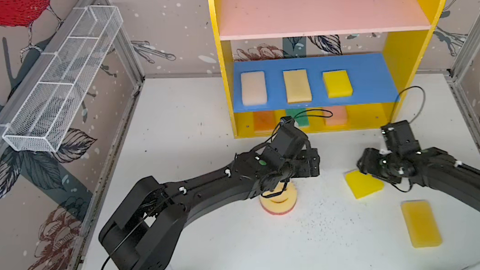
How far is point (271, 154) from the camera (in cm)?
68.5
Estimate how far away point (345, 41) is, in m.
1.180
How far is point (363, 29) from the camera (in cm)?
76.5
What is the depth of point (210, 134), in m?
1.070
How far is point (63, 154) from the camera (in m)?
0.866
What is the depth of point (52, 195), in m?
0.815
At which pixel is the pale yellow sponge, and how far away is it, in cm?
(298, 89), 98.0 cm
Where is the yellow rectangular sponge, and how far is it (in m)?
(422, 225), 0.871 m
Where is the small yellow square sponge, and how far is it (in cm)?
(338, 83), 99.5 cm
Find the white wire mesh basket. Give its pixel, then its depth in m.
(47, 115), 0.725 m
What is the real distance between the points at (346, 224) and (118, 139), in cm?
78.0
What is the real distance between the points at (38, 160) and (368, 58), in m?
1.025
